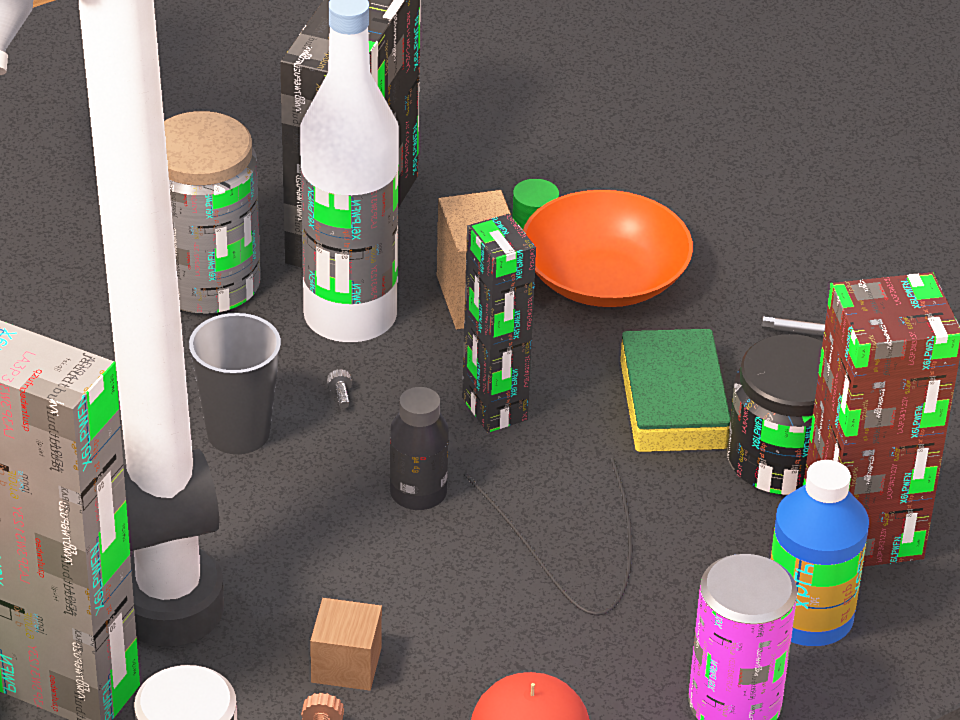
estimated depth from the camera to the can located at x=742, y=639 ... 6.5 feet
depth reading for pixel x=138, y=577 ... 6.9 feet
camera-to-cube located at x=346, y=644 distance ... 6.7 feet
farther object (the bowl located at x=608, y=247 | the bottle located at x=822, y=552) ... the bowl
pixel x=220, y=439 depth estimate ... 7.4 feet
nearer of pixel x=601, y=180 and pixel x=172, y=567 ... pixel x=172, y=567
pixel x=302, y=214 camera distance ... 7.6 feet
